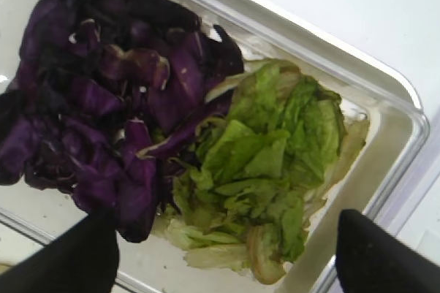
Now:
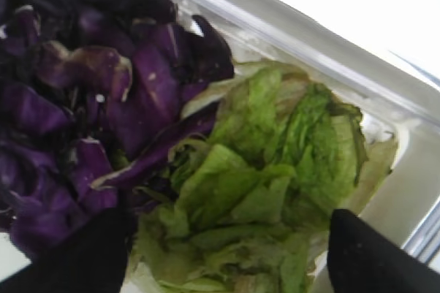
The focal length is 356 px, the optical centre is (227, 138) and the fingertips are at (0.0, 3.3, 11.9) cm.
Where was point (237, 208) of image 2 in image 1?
[249, 164]
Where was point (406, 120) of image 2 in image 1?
[376, 103]
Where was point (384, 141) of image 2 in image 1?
[359, 120]
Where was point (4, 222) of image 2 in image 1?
[67, 187]
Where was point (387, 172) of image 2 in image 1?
[362, 144]
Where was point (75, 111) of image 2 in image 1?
[125, 98]
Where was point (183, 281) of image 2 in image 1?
[207, 229]
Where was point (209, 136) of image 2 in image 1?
[226, 115]
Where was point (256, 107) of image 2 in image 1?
[262, 92]
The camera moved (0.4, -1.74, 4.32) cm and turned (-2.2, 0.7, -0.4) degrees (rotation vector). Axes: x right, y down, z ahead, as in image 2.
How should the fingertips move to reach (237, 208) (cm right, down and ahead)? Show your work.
Same point in image 1: (249, 164)
Lens distortion: small
With the camera's turn undone = (249, 164) rotated by (2.2, -0.7, 0.4) degrees = (244, 150)
Disparity in y = 150 − 208 = -58 px
Pixels from centre = 150 − 138 = 12 px
Depth = (focal length × move down − pixels from centre × move ahead) ÷ disparity = (356 × (-1.74) − 12 × 4.32) ÷ (-58) = (-619.44 − 51.84) ÷ (-58) = -671.28 ÷ (-58) = 11.6 cm
Right of the camera = (x − centre x) × depth ÷ focal length = (237 − 227) × 11.6 ÷ 356 = 0.3 cm
Down from the camera = (y − centre y) × depth ÷ focal length = (208 − 138) × 11.6 ÷ 356 = 2.3 cm
Offset = (right, down, depth) − fingertips = (0.3, 2.3, 11.6) − (0.0, 3.3, 11.9) = (0.3, -1.0, -0.3) cm
Between the fingers? maybe
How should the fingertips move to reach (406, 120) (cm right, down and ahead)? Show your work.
Same point in image 1: (376, 103)
Lens distortion: small
With the camera's turn undone = (376, 103) rotated by (2.2, -0.7, 0.4) degrees = (372, 90)
Disparity in x = 372 − 406 = -34 px
Pixels from centre = 372 − 227 = 145 px
Depth = (focal length × move right − pixels from centre × move ahead) ÷ disparity = (356 × 0.4 − 145 × 4.32) ÷ (-34) = (142.4 − 626.4) ÷ (-34) = -484 ÷ (-34) = 14.2 cm
Right of the camera = (x − centre x) × depth ÷ focal length = (406 − 227) × 14.2 ÷ 356 = 7.1 cm
Down from the camera = (y − centre y) × depth ÷ focal length = (120 − 138) × 14.2 ÷ 356 = -0.7 cm
Offset = (right, down, depth) − fingertips = (7.1, -0.7, 14.2) − (0.0, 3.3, 11.9) = (7.1, -4.0, 2.3) cm
Between the fingers? no
